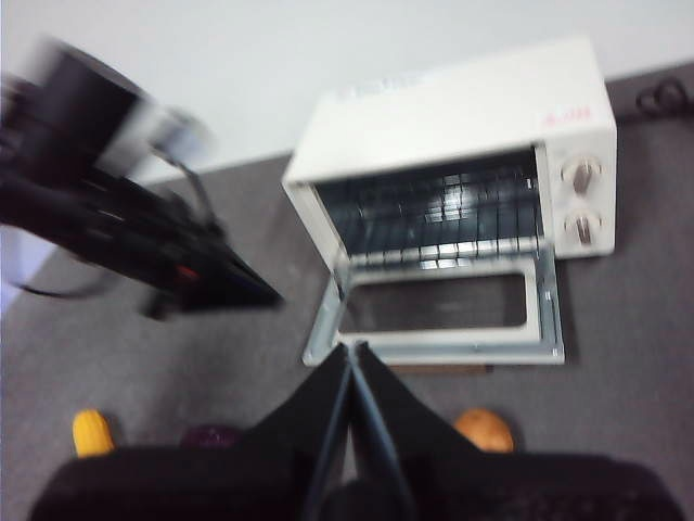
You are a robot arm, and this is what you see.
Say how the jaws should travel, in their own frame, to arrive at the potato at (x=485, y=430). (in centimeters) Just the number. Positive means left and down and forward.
-12.0, 23.9, 24.9

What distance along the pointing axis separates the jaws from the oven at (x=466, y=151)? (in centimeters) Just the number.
38.9

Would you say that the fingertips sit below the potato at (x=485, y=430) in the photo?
no

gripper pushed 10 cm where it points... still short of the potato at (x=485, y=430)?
yes

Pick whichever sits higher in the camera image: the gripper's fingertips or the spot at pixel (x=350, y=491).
the gripper's fingertips

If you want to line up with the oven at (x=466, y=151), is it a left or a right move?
right

